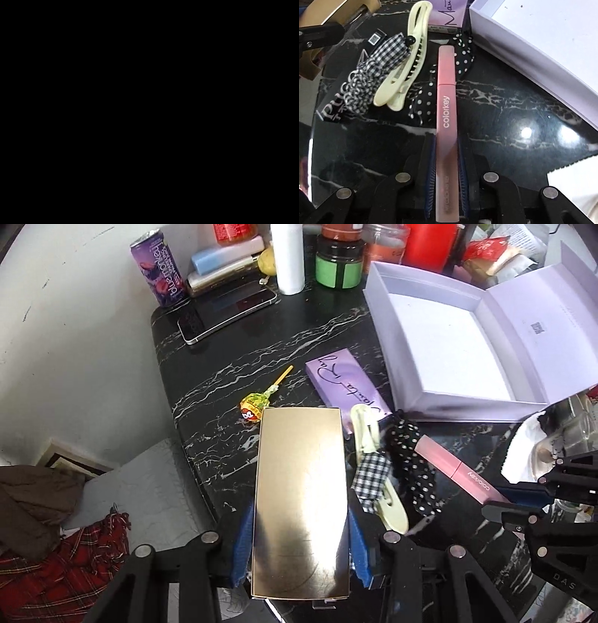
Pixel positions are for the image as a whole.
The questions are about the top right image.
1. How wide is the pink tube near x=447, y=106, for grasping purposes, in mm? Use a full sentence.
From the image, the width of the pink tube near x=447, y=106 is estimated at 12 mm.
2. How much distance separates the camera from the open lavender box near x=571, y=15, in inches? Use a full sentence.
The open lavender box near x=571, y=15 is at a depth of 7.2 in.
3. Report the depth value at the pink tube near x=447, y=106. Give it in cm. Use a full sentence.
The camera is separated from the pink tube near x=447, y=106 by 12.4 cm.
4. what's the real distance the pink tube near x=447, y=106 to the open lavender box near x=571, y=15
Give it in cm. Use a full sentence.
The distance of the pink tube near x=447, y=106 from the open lavender box near x=571, y=15 is about 18.4 cm.
